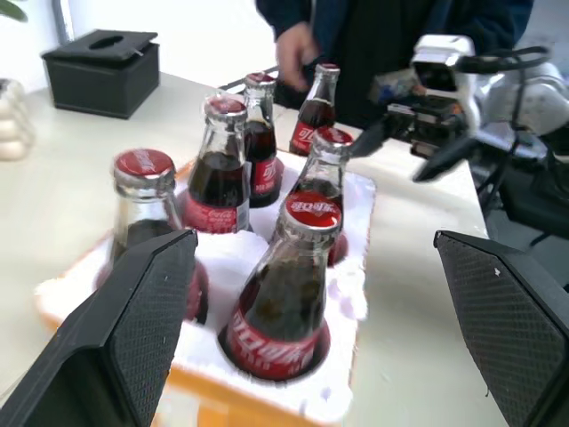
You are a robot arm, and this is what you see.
Estimate the camera's range to pixel [259, 334]. [inches] Just the number.
=> 7.0
Is the distance from the camera to pixel [165, 285] smaller than the distance from the camera to pixel [314, 287]?
=> Yes.
How much distance separates the camera from pixel [524, 362], in inches? Just the number.
=> 2.6
